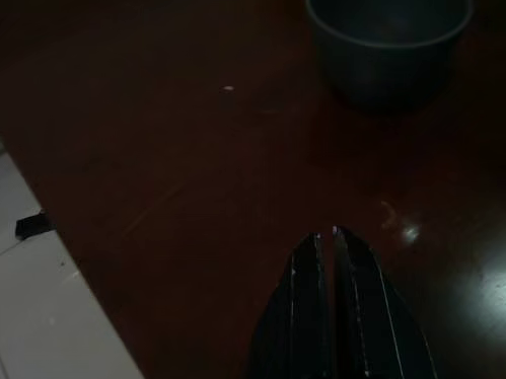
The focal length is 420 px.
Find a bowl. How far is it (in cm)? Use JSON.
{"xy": [387, 20], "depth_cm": 29.3}
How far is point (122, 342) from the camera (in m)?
0.207
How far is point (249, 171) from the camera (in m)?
0.263
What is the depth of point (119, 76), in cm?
32.8
